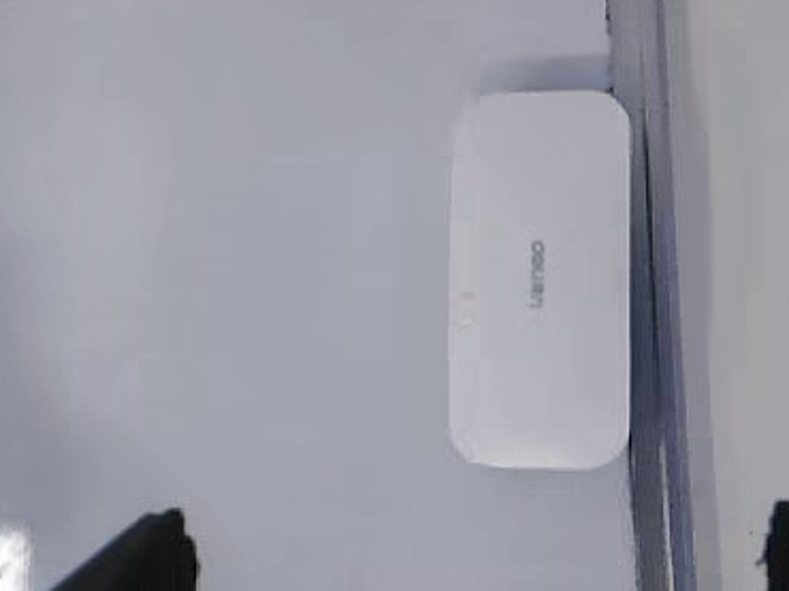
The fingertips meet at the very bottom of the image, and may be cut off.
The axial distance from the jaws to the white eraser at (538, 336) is 22cm.
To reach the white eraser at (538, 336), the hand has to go right.
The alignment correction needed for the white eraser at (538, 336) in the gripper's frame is 3cm to the right and 7cm down.
